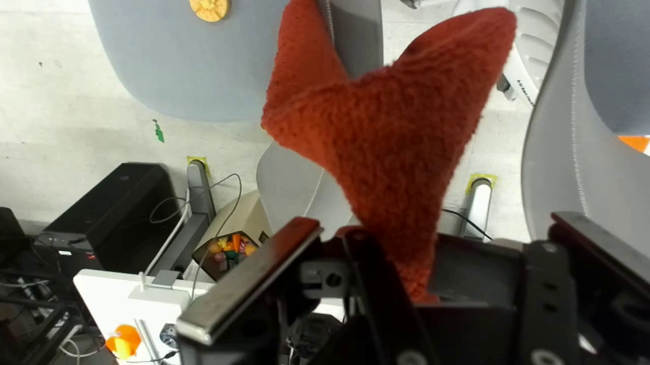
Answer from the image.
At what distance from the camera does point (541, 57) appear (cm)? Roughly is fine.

49 centimeters

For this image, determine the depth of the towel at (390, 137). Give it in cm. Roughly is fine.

14 centimeters

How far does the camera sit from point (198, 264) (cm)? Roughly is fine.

140 centimeters

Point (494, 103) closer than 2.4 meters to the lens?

Yes

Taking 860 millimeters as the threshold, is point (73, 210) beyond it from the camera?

Yes

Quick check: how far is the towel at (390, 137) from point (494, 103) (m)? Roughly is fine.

1.18 meters

